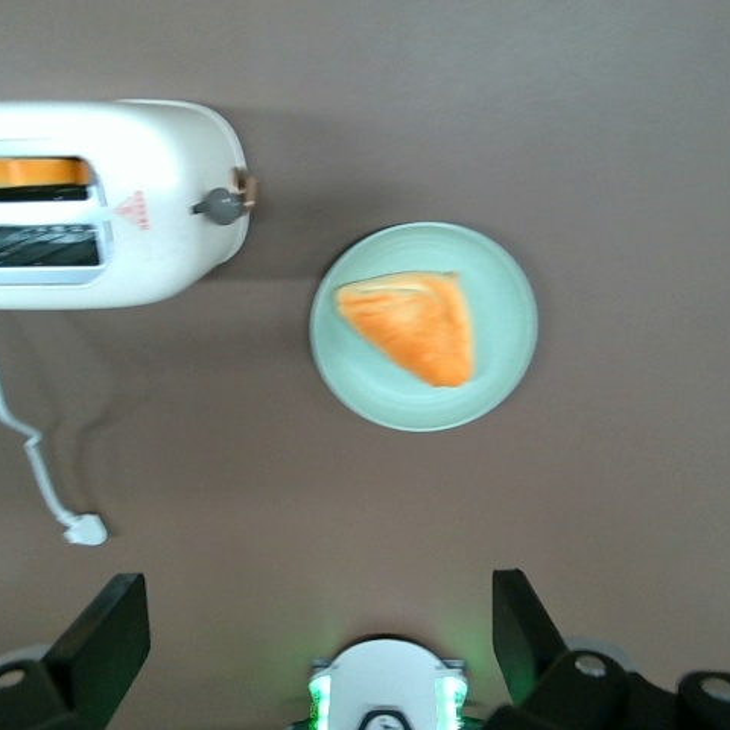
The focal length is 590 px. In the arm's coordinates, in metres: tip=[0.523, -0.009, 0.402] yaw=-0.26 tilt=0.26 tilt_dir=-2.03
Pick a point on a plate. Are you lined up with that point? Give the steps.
Plate: pixel (508, 289)
Spot straight below the gripper: (374, 259)
Offset right in the picture ≈ 0.119 m
Offset up in the picture ≈ -0.027 m
Picture right, in the arm's axes = (cos(yaw), sin(yaw)) = (cos(-0.26), sin(-0.26)) = (0.966, -0.257)
Picture up, in the arm's axes = (-sin(yaw), cos(yaw)) = (0.257, 0.966)
Move = offset right × picture right + offset up × picture up = 0.119 × (0.966, -0.257) + (-0.027) × (0.257, 0.966) = (0.108, -0.057) m
Target = tip + move = (0.523, -0.009) + (0.108, -0.057) = (0.631, -0.066) m
Length of the move = √(0.108² + (-0.057)²) = 0.122 m
Lined up (within 0.02 m)? 0.122 ≥ 0.02, so no
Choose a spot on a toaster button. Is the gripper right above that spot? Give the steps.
Toaster button: pixel (221, 204)
Spot straight below the gripper: (374, 259)
Offset right in the picture ≈ -0.095 m
Offset up in the picture ≈ 0.064 m
Picture right, in the arm's axes = (cos(yaw), sin(yaw)) = (cos(-0.26), sin(-0.26)) = (0.966, -0.257)
Picture up, in the arm's axes = (-sin(yaw), cos(yaw)) = (0.257, 0.966)
Move = offset right × picture right + offset up × picture up = -0.095 × (0.966, -0.257) + 0.064 × (0.257, 0.966) = (-0.075, 0.086) m
Target = tip + move = (0.523, -0.009) + (-0.075, 0.086) = (0.448, 0.077) m
Length of the move = √((-0.075)² + 0.086²) = 0.114 m
Lined up (within 0.02 m)? 0.114 ≥ 0.02, so no
